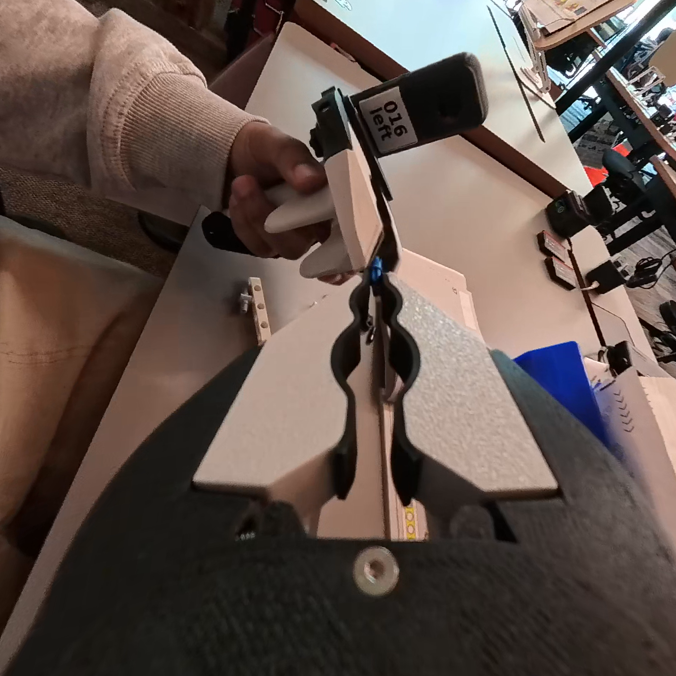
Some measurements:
In the actual world, the spot at pixel (216, 341) is how far from the spot at pixel (108, 231)? 96.2 centimetres.
what depth is the spot at pixel (335, 522) at 26.1 centimetres.
Give me the depth of the spot at pixel (216, 341). 27.7 centimetres.
